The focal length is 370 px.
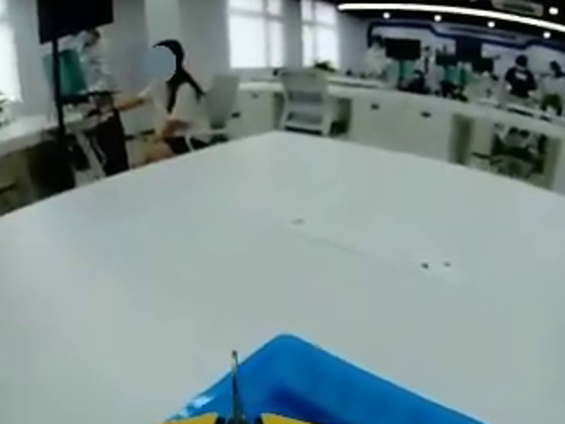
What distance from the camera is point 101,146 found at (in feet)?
7.607

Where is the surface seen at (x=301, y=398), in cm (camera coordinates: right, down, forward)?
(1.7, 13.5, 24.7)

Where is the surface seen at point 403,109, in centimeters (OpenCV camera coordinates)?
(86.3, -71.7, 246.0)

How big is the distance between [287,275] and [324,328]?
0.315 ft

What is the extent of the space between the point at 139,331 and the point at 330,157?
0.681m

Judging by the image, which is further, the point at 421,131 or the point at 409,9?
the point at 409,9

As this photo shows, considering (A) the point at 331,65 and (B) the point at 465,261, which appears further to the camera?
(A) the point at 331,65

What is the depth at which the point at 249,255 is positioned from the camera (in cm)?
45.7

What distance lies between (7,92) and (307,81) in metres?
3.306

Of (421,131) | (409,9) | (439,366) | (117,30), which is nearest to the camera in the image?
(439,366)

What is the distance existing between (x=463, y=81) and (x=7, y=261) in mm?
5662

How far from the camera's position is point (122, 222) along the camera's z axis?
0.544 metres

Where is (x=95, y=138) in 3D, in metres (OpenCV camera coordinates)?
(-1.213, -0.507, 2.205)

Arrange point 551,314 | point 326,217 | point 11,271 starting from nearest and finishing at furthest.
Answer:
point 551,314 < point 11,271 < point 326,217

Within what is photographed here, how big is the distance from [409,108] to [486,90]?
2.961m

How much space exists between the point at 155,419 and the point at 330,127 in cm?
290.6

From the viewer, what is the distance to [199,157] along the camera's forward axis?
0.905 meters

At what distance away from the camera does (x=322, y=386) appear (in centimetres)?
23.6

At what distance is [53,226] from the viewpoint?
0.531 metres

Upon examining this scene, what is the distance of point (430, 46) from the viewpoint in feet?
16.449

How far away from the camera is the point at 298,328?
1.100ft

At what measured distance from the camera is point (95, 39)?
7.043 ft

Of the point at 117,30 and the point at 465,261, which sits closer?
the point at 465,261
